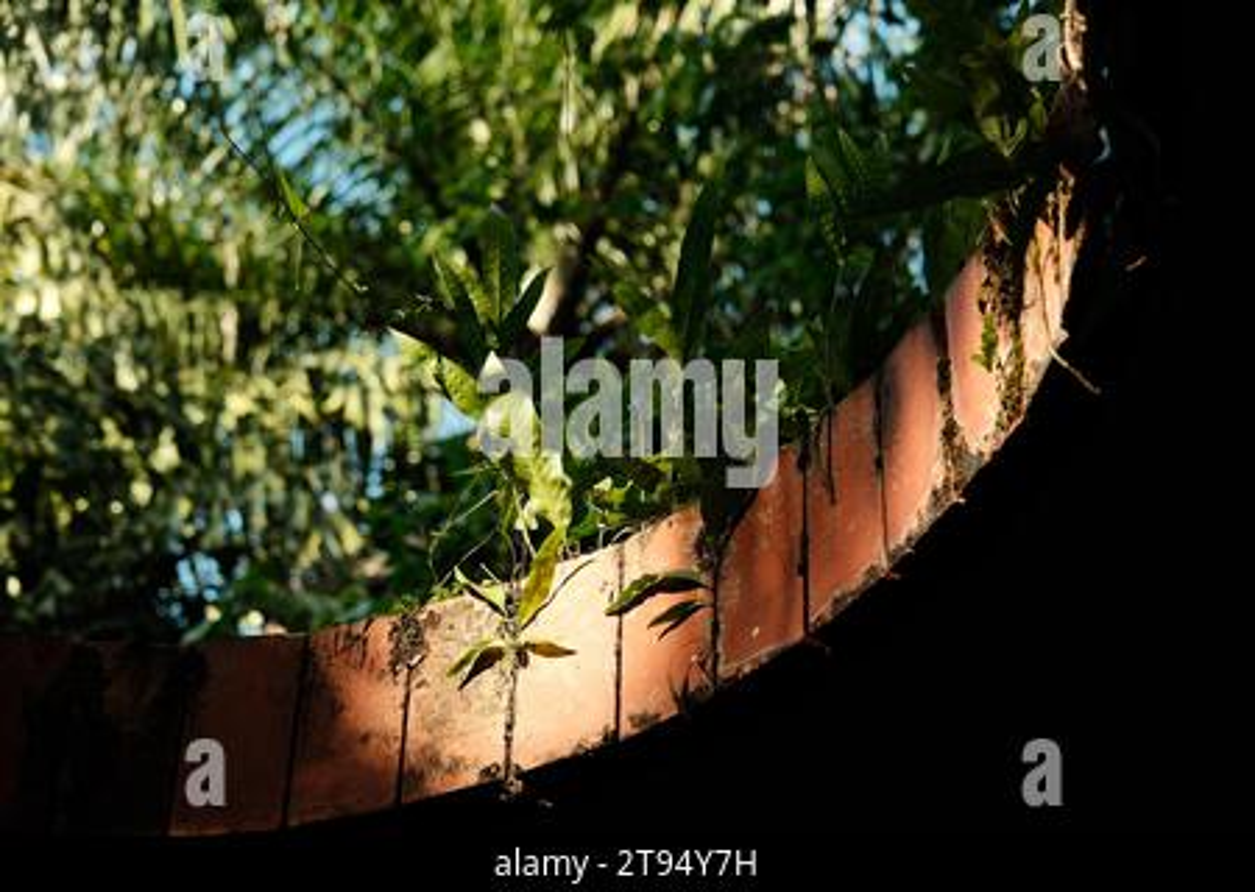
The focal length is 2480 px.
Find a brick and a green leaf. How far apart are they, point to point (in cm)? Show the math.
Brick: pixel (843, 505), depth ≈ 202.4 cm
Green leaf: pixel (695, 274), depth ≈ 235.4 cm
Difference across the image ≈ 23.9 cm
Depth difference = 235.4 − 202.4 = 33.0 cm
Distance = √(difference across the image² + depth difference²) = √(23.9² + 33.0²) = 40.7 cm
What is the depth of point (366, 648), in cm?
225.7
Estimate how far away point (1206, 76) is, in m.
1.72
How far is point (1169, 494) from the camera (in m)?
1.94
